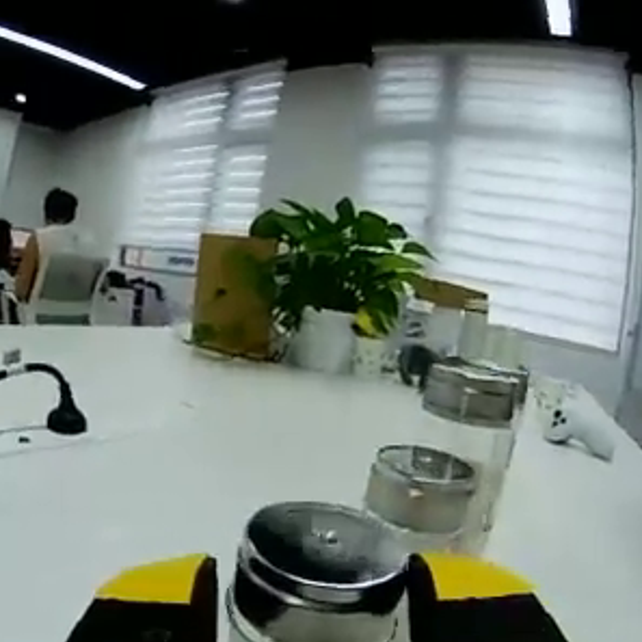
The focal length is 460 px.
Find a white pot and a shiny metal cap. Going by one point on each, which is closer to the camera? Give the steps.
White pot: pixel (325, 340), depth ≈ 90.3 cm
Shiny metal cap: pixel (420, 491), depth ≈ 16.2 cm
Compare the depths: 16.2 < 90.3
Closer: shiny metal cap
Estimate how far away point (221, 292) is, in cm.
92.3
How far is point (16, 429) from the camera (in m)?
0.318
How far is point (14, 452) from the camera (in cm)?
27.8
